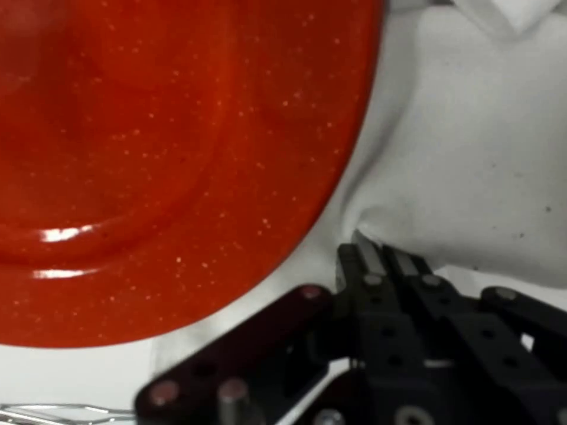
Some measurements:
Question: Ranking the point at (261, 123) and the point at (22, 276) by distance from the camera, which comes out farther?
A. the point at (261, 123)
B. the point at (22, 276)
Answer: B. the point at (22, 276)

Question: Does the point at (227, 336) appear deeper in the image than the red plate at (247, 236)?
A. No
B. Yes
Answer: A. No

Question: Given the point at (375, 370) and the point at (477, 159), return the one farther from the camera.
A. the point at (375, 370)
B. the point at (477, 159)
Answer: B. the point at (477, 159)

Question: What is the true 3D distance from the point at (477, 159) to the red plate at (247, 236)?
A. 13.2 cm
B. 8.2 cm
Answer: B. 8.2 cm

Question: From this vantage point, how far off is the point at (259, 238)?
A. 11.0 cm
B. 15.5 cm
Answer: B. 15.5 cm

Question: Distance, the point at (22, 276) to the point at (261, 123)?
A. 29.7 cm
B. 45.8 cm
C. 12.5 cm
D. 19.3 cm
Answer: C. 12.5 cm

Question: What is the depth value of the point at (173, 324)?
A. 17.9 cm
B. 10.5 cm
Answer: A. 17.9 cm

